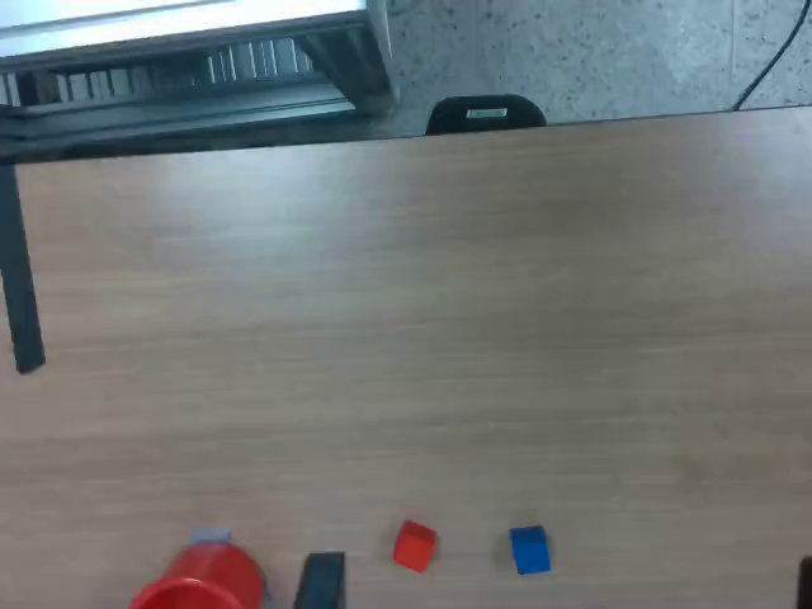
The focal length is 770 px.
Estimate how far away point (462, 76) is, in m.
1.274
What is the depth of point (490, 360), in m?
0.590
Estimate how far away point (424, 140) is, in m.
0.563
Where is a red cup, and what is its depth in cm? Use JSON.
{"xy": [212, 576], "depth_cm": 55.6}
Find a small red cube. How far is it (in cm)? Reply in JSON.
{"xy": [415, 544], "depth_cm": 58.9}
